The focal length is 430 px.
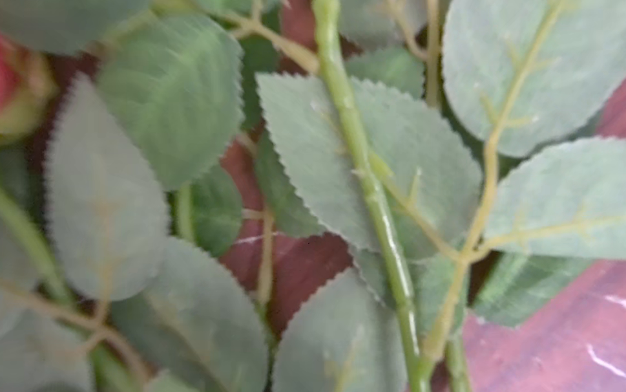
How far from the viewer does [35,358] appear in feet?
0.389

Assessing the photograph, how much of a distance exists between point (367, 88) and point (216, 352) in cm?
7.1

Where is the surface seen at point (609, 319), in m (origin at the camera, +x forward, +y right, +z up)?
(0.123, 0.079, -0.030)

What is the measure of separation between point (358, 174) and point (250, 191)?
0.133 feet

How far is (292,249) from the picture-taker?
12.7 centimetres

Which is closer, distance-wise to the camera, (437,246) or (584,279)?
(437,246)

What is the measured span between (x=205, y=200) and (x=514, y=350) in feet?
0.303

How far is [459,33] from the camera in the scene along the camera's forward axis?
0.306ft

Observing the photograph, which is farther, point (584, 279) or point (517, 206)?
point (584, 279)

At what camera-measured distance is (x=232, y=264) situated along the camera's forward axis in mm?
128

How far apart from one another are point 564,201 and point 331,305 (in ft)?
0.188

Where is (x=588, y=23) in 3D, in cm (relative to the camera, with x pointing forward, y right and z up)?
(9.1, 5.7, 3.4)

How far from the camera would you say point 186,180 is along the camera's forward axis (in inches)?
4.34

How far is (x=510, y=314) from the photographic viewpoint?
0.120 metres

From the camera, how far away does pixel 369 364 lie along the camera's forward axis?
0.105 meters

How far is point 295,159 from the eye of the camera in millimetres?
101

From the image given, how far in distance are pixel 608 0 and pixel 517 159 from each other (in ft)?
0.115

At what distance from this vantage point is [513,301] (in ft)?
0.390

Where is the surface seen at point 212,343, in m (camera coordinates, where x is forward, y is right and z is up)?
(0.111, -0.025, -0.034)

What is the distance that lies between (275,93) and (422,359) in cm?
6.5
